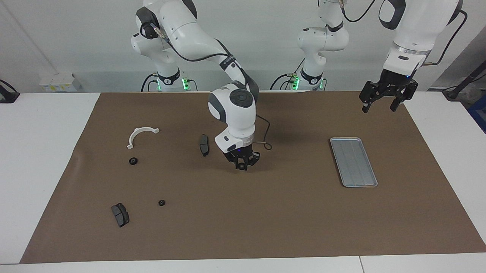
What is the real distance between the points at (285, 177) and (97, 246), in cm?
72.3
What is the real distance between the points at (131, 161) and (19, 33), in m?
1.41
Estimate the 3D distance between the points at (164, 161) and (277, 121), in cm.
55.3
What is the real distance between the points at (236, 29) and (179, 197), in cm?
123.5
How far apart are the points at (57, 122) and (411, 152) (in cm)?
163.7
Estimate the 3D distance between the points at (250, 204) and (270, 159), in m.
0.22
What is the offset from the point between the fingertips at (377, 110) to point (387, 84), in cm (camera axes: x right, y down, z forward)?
-2.1, -6.2, -8.2
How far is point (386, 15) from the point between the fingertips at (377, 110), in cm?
26.9
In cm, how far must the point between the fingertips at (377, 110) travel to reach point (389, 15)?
27.0
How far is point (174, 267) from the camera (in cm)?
76.6
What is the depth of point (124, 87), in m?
1.99
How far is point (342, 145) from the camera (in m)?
1.04
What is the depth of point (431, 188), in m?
0.95
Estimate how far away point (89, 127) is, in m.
1.08
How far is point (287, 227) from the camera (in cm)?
84.1
